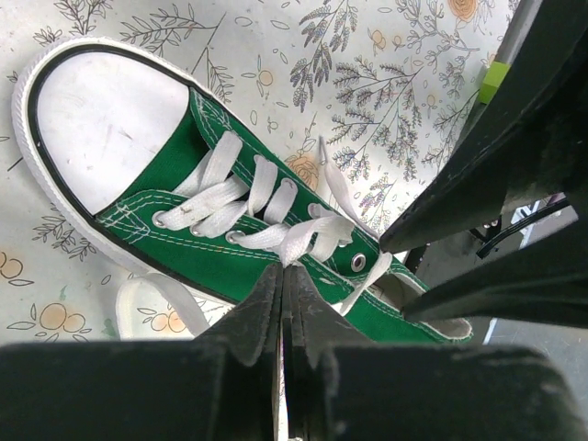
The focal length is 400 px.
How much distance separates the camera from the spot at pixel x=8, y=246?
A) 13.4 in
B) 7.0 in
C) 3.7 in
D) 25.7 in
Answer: B)
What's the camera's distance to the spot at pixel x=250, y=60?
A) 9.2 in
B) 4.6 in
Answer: A)
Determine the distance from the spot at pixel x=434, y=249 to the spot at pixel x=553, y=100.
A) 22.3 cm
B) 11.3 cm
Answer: A)
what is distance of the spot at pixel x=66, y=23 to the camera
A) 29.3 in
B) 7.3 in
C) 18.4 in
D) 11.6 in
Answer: B)
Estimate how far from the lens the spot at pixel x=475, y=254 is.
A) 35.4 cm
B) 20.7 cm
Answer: A)
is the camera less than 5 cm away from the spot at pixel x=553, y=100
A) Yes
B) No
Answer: B)
